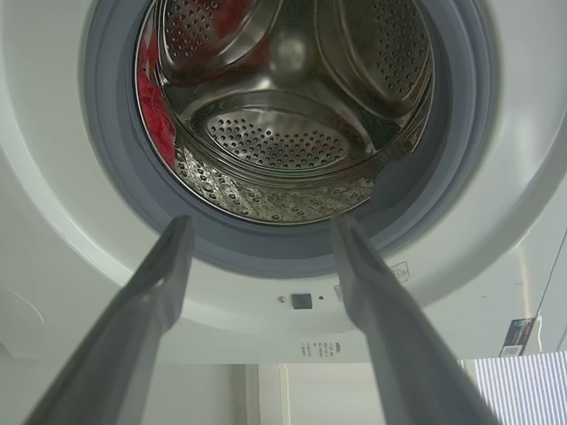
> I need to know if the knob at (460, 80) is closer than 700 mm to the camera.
This image doesn't seem to have a knob in it.
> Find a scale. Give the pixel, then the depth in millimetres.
This photo doesn't show any scale.
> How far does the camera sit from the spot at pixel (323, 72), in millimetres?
The camera is 643 mm from the spot at pixel (323, 72).
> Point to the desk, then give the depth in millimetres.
I can't see the desk here.
